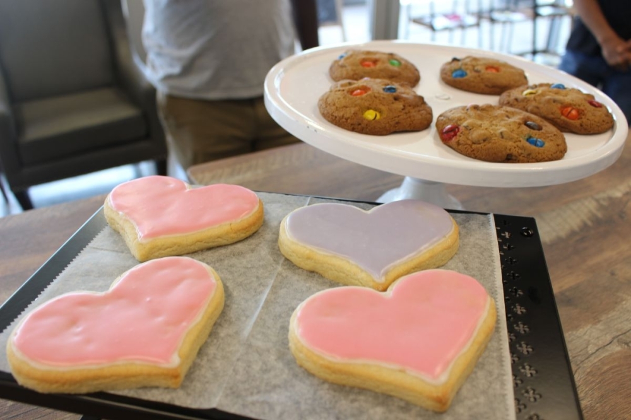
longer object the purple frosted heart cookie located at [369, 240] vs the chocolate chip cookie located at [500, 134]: purple frosted heart cookie
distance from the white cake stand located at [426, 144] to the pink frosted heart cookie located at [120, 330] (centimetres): 25.4
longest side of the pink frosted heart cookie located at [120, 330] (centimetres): 12.2
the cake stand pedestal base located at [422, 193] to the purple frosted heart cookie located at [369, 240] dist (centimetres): 12.4
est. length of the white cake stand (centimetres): 26.2
